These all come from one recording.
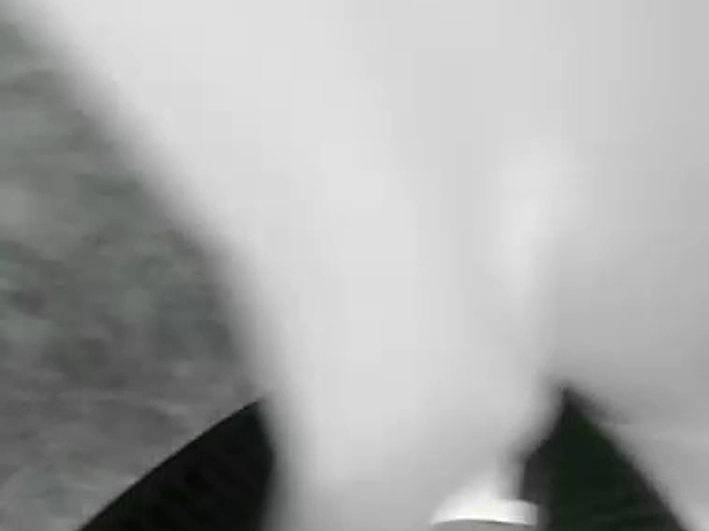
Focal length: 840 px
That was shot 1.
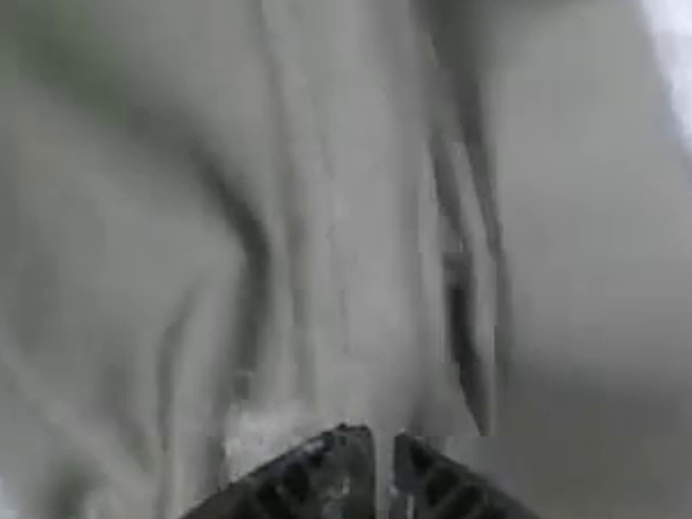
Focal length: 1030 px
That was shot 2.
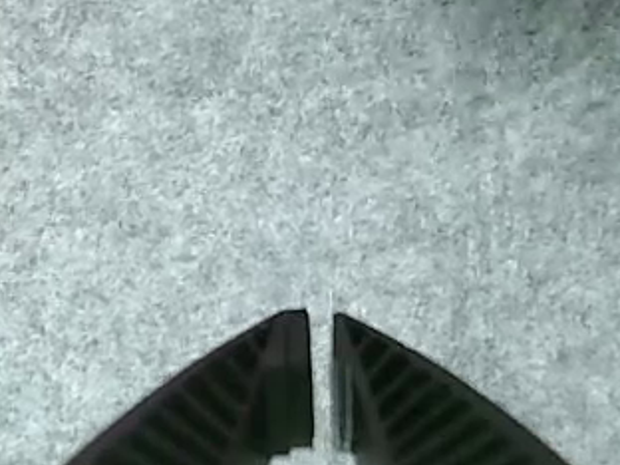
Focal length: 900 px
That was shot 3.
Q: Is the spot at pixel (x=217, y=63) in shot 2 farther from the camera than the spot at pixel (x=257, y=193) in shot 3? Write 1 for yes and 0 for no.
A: 0
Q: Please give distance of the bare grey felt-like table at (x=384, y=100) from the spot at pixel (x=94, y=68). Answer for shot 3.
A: 2.7 inches
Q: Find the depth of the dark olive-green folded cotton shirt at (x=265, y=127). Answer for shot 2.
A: 6.1 inches
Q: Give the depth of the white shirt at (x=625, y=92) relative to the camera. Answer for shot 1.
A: 3.8 inches
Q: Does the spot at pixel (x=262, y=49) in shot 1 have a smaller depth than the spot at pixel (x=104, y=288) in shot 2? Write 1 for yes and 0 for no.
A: 1
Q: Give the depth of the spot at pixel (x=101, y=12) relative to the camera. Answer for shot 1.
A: 3.8 inches
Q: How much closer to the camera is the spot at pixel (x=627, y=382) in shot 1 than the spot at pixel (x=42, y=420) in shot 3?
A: 4.8 inches
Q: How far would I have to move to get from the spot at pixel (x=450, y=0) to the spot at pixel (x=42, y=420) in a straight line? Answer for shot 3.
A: 5.8 inches
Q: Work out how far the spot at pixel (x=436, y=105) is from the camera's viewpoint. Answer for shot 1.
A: 3.9 inches
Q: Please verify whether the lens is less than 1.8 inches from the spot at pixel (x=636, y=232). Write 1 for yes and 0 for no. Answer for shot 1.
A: 0
